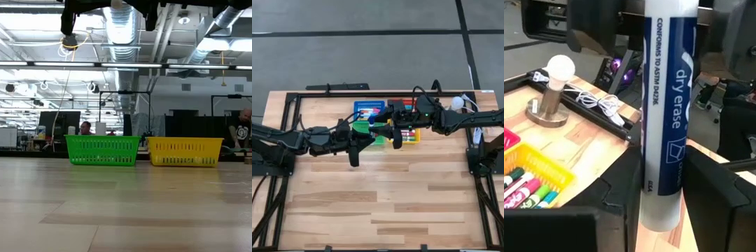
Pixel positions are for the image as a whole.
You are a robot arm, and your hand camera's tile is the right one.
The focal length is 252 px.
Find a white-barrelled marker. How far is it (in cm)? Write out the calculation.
Location: (665, 105)
Edges: (642, 100), (690, 103)
Apparent size = √((690 - 642)² + (103 - 100)²) = 48 px
Actual size ≈ 1.7 cm
Distance from the camera = focal length · actual size / apparent size = 252 · 1.7 / 48 = 8.9 cm
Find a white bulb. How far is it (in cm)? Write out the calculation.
Location: (559, 70)
Edges: (548, 83), (569, 58)
Apparent size = √((569 - 548)² + (83 - 58)²) = 33 px
Actual size ≈ 7.4 cm
Distance from the camera = focal length · actual size / apparent size = 252 · 7.4 / 33 = 56.5 cm
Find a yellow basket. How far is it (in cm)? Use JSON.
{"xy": [541, 174], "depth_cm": 41.6}
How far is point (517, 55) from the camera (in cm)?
269.9
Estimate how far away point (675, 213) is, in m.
0.10
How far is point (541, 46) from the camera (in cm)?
314.8
